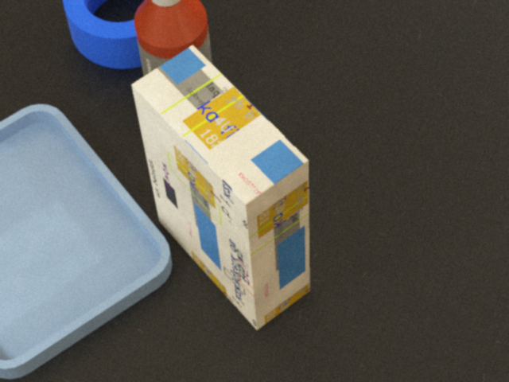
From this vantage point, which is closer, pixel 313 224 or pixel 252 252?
pixel 252 252

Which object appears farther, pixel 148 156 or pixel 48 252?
pixel 48 252

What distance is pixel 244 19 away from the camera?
132.7 cm

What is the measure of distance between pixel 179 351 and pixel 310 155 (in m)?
0.233

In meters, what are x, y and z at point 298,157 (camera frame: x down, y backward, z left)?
(-0.025, -0.981, -0.033)

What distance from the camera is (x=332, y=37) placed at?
4.298ft

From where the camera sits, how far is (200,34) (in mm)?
1177

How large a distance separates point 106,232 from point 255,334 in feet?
0.564

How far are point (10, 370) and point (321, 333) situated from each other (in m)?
0.270

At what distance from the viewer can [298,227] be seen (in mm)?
1051

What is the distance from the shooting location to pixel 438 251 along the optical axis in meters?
1.177

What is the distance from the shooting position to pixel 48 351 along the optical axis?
112.5 centimetres

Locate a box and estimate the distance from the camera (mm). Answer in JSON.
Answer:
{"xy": [227, 185], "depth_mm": 971}

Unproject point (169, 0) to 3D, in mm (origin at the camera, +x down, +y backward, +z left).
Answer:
(-167, -1143, 75)

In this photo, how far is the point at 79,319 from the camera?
113.2 centimetres

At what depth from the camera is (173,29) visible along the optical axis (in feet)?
3.815

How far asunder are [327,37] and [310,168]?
0.517 ft

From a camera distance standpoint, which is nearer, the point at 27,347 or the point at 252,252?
the point at 252,252
